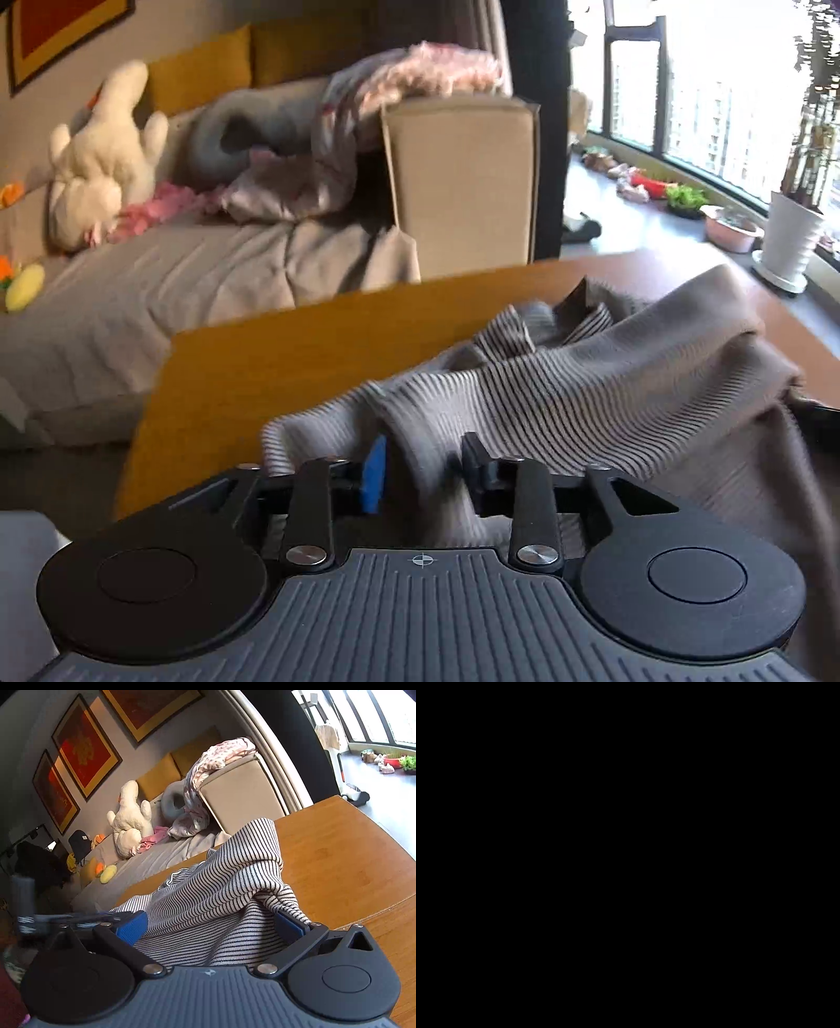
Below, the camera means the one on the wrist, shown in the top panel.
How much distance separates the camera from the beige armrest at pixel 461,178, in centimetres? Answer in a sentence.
In camera coordinates, the beige armrest at pixel 461,178 has a depth of 56.3cm.

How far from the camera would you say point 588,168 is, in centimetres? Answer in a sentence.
From the viewpoint of this photo, point 588,168 is 260.5cm away.

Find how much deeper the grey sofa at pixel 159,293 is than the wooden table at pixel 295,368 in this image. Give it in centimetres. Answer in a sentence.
Relative to the wooden table at pixel 295,368, the grey sofa at pixel 159,293 is further back by 31.7cm.

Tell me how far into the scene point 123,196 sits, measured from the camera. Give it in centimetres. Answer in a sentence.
The depth at point 123,196 is 81.5cm.

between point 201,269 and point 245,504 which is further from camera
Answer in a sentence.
Depth comparison of point 201,269 and point 245,504: the farther is point 201,269.

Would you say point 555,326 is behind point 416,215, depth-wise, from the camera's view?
No

